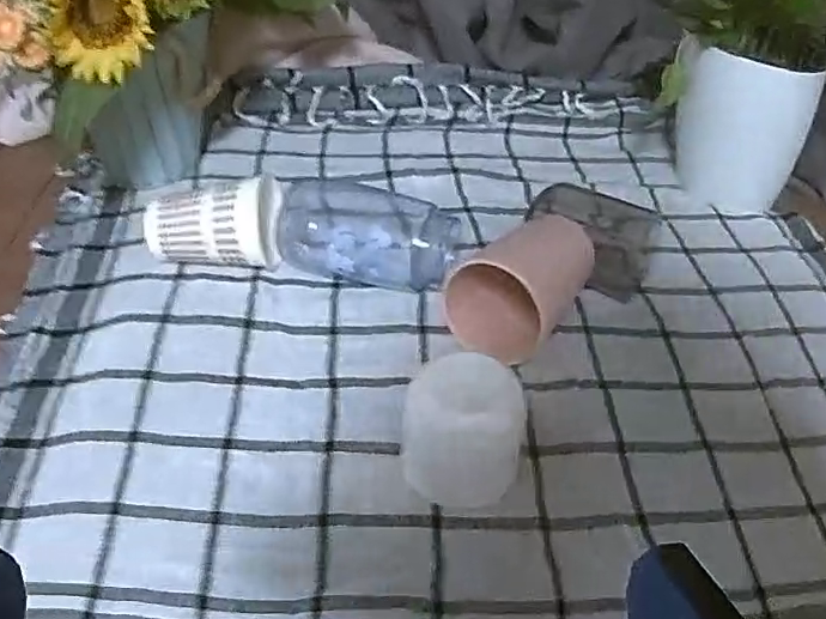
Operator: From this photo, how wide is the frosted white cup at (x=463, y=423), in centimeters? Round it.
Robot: approximately 6 cm
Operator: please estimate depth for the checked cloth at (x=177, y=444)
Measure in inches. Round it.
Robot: approximately 17 in
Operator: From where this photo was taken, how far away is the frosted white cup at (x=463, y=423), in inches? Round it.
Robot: approximately 14 in
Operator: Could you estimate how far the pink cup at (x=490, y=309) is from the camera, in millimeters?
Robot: approximately 473 mm
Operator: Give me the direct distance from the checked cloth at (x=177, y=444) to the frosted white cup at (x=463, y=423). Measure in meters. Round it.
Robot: approximately 0.17 m
